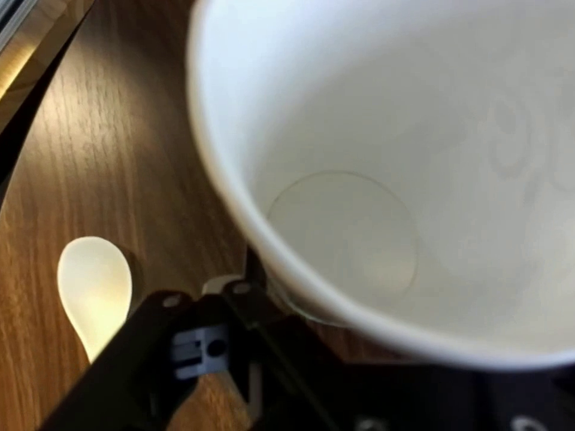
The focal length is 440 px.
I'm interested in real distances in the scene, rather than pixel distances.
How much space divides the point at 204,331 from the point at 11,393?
0.161 meters

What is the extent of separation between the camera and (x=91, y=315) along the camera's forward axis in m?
0.201

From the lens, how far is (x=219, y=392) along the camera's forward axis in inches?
7.73

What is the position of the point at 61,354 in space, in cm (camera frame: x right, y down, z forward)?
(-11.0, 6.8, 20.8)

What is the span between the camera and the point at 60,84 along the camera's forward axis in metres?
0.227

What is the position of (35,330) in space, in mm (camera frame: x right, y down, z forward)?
(-125, 57, 211)

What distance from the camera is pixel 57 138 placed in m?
0.223

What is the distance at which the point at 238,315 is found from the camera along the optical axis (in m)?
0.108

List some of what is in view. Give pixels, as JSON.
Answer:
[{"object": "cup", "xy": [341, 239]}]

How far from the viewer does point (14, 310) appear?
21.4 cm

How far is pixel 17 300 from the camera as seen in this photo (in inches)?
8.44

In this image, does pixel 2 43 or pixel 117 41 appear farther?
pixel 2 43

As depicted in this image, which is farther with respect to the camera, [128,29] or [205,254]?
[128,29]

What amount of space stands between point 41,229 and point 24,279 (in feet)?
0.086

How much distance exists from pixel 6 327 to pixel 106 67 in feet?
0.467

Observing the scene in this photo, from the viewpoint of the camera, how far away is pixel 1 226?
0.725 feet

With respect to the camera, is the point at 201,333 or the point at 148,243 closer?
the point at 201,333

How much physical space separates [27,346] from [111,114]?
12.4 cm
